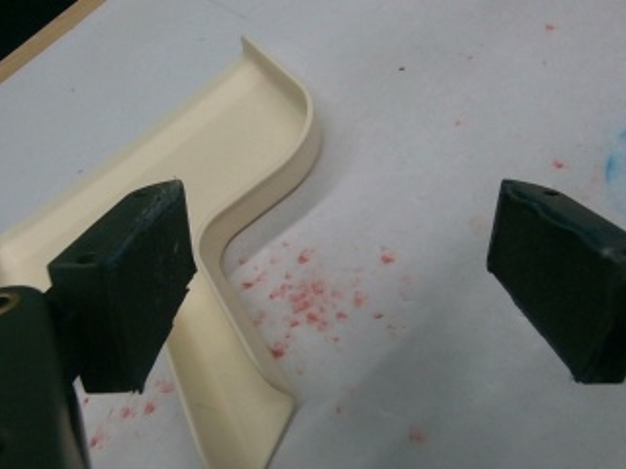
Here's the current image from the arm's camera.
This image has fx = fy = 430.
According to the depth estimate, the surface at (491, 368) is 12.5 centimeters from the camera.
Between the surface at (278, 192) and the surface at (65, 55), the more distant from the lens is the surface at (65, 55).
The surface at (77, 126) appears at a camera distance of 26.6 centimeters.
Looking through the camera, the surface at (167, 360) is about 16.2 centimeters away.
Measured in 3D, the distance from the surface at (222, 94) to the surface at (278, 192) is 8.5 centimeters.
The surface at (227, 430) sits 13.9 centimeters from the camera.
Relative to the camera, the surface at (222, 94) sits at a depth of 22.7 centimeters.
